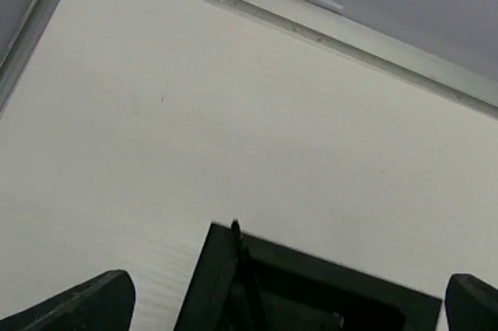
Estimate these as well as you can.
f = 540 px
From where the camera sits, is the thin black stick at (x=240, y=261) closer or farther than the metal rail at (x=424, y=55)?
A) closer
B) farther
A) closer
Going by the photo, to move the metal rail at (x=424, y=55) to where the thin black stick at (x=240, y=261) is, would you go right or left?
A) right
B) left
B) left
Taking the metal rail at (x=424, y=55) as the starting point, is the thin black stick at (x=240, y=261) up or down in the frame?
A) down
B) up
A) down
